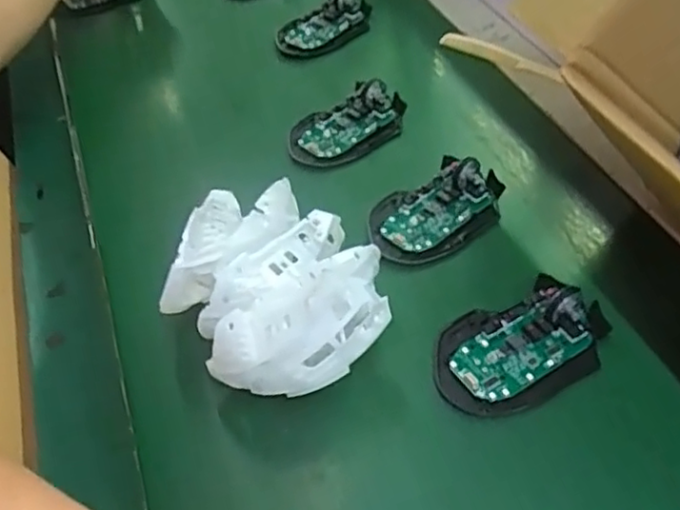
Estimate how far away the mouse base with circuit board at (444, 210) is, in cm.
51.0
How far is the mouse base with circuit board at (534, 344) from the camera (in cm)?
41.8
